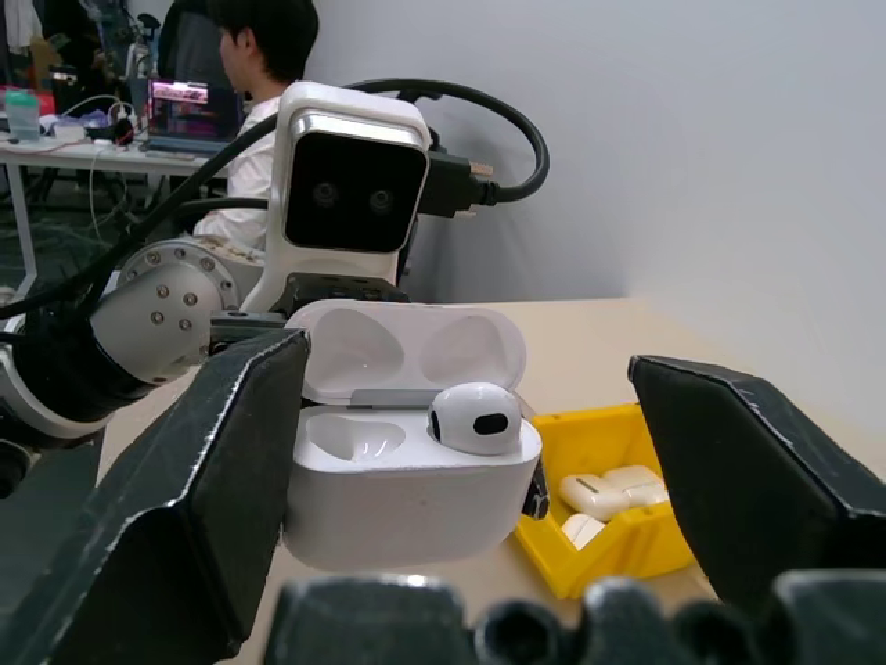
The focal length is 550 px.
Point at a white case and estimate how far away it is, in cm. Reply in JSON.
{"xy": [382, 498], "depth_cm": 10.0}
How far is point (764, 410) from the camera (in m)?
0.069
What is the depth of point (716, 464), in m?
0.076
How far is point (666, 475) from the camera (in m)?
0.091
